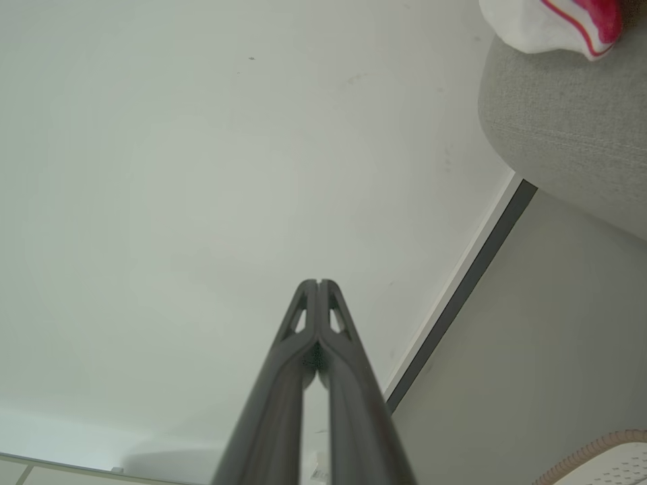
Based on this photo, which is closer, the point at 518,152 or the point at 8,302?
the point at 518,152

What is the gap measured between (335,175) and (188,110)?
0.884 feet

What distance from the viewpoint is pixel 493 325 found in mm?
674

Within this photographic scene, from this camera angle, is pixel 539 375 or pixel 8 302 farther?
pixel 8 302

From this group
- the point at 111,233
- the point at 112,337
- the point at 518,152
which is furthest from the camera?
the point at 112,337

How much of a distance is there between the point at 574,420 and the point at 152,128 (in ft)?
2.660

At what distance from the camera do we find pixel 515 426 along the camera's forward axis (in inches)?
21.70

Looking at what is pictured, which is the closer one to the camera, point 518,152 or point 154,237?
point 518,152

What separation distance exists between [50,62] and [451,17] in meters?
0.625

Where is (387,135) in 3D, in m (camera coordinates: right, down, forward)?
(0.113, -0.189, 0.599)

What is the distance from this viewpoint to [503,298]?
0.671 m

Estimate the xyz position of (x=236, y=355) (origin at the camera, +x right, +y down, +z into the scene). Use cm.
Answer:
(-21.5, 27.9, 79.4)

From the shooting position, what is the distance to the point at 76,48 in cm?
50.6

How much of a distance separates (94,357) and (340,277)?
62.2cm

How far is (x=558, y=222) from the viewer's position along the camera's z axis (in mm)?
597

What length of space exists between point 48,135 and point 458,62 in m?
0.693

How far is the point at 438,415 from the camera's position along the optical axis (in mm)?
748

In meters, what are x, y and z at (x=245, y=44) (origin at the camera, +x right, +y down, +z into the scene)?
(-0.120, -0.303, 0.524)

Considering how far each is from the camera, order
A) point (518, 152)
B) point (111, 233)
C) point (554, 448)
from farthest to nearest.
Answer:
1. point (111, 233)
2. point (554, 448)
3. point (518, 152)

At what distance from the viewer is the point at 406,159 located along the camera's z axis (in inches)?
24.43

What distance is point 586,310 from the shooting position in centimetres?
49.7

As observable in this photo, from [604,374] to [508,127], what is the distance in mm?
395

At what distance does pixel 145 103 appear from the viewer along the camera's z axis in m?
0.547
